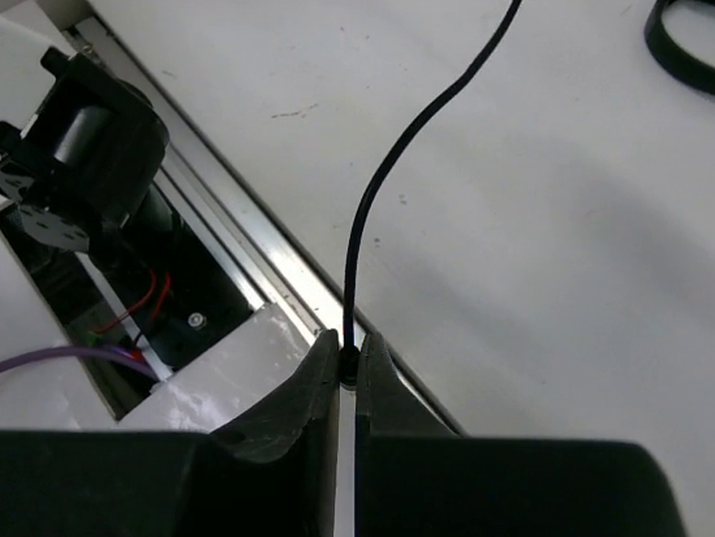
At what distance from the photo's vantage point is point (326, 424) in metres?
0.085

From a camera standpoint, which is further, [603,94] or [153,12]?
[153,12]

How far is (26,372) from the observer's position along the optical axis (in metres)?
0.352

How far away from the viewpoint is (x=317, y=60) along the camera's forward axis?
457 mm

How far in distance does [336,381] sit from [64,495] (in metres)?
0.078

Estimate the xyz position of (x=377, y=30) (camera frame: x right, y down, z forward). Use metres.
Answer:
(0.018, -0.217, 0.469)

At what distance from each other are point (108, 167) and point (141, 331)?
0.133 metres

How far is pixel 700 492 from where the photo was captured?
0.302 metres

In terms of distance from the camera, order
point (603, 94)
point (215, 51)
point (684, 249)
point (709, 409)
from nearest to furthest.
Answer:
1. point (709, 409)
2. point (684, 249)
3. point (603, 94)
4. point (215, 51)

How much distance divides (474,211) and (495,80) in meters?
0.134

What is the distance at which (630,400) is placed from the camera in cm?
32.6

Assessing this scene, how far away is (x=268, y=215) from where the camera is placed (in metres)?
0.403

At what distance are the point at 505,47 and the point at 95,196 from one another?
0.366 metres

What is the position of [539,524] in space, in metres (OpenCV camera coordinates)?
(0.011, 0.015, 0.029)

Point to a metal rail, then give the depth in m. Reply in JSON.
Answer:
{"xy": [231, 244], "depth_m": 0.393}

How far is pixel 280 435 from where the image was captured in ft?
0.248

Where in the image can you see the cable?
(388,162)

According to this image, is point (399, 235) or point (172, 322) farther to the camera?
point (399, 235)

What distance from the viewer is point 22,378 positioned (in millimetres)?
350
